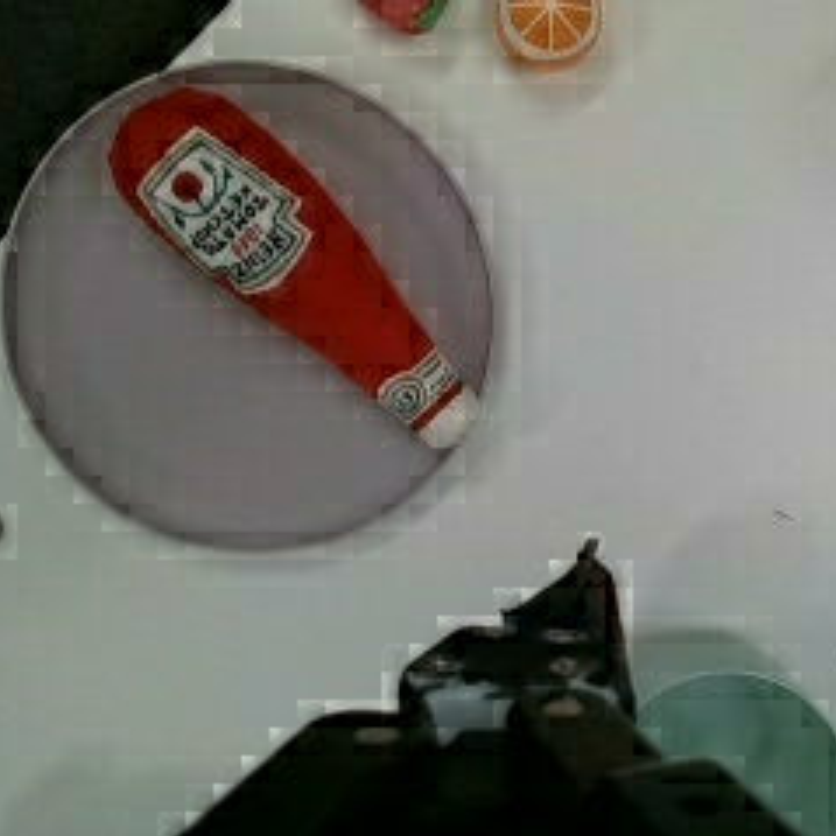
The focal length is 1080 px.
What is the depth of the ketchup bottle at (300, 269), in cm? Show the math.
True size ≈ 5.7 cm
Edges: (263, 312), (346, 217)
Size in pixels = √((346 − 263)² + (312 − 217)²) = 126 px
Distance = focal length × true size ÷ size in pixels = 1080 × 5.7 ÷ 126 = 48.9 cm
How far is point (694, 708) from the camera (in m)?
0.520
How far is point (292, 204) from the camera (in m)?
0.483
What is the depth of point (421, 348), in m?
0.495
